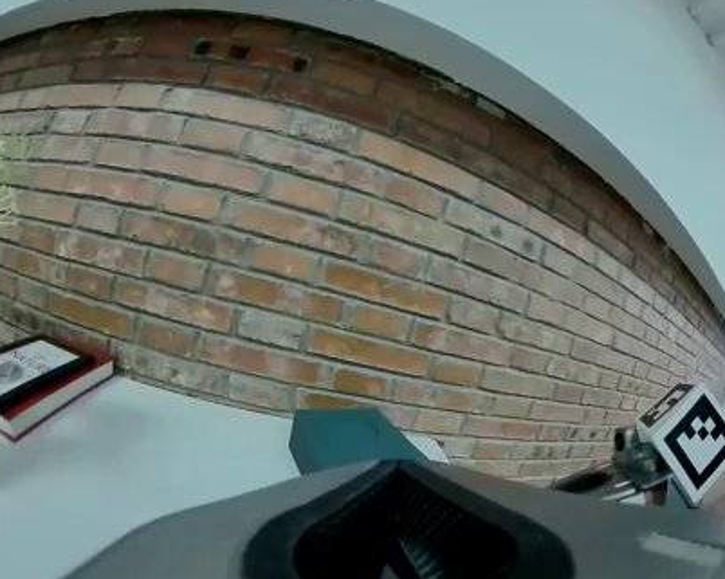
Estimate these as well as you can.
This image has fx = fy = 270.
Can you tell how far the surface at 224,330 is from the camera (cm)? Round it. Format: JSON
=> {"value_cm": 45}
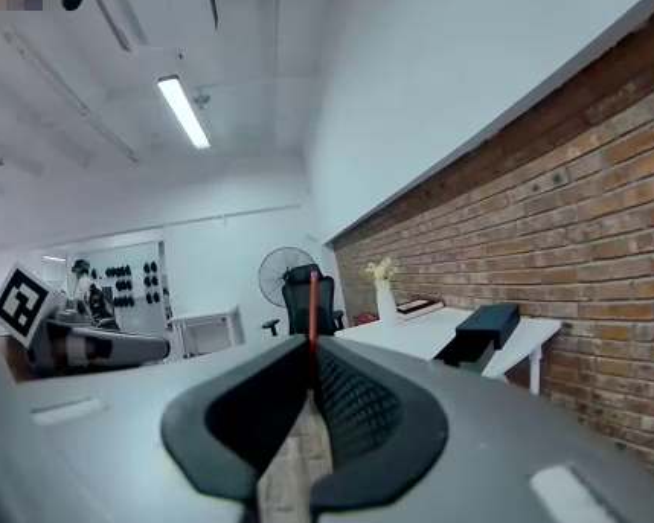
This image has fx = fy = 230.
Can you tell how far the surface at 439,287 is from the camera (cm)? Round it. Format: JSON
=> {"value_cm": 124}
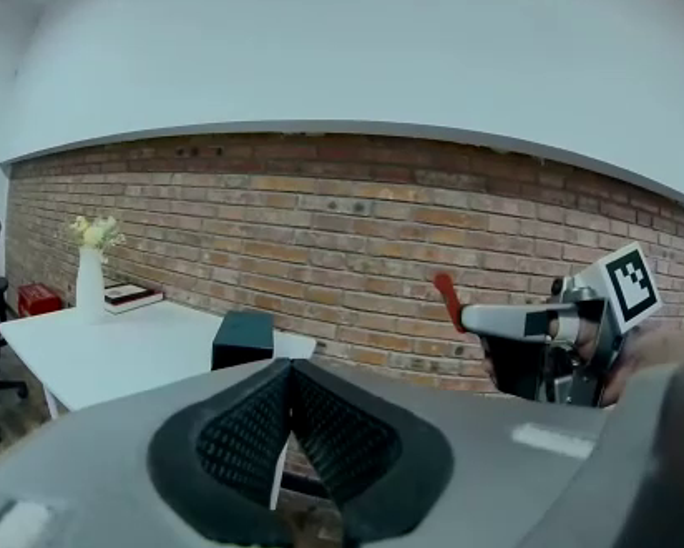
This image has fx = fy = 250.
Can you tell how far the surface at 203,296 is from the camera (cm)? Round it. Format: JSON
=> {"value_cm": 87}
